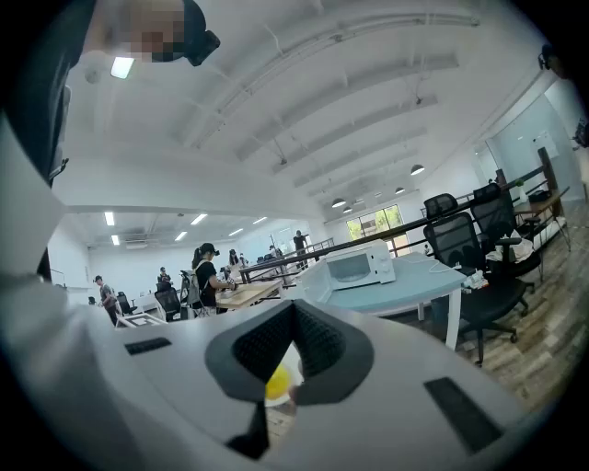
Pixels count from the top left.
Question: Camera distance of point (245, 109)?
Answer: 6.4 feet.

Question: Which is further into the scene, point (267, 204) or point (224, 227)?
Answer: Point (224, 227).

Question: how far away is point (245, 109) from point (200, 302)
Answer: 10.0 feet.

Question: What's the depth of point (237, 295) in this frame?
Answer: 5.2 feet.

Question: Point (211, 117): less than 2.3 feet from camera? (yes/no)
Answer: No.

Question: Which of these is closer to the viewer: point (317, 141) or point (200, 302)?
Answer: Point (200, 302).

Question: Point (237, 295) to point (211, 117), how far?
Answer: 8.8 feet.

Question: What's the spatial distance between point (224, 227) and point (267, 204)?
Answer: 8.2 feet.

